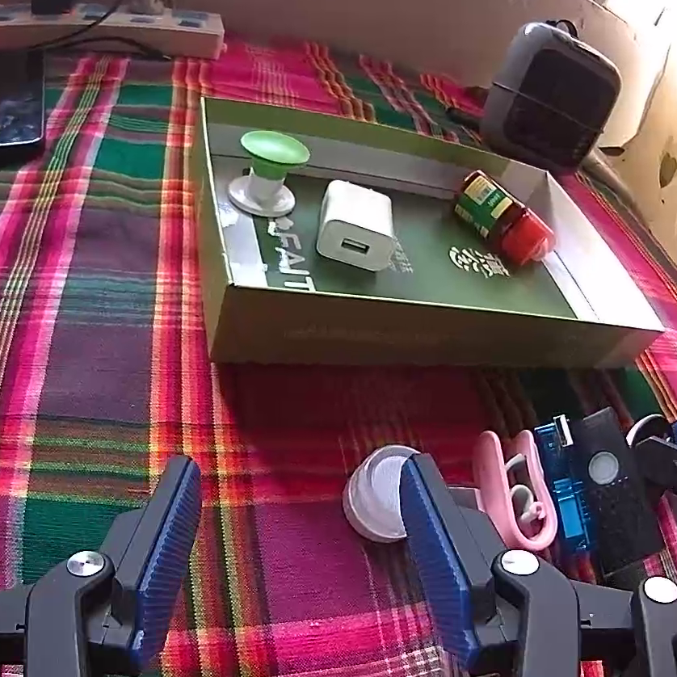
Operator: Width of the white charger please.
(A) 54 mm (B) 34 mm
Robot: (B) 34 mm
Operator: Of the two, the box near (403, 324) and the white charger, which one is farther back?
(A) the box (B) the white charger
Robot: (B) the white charger
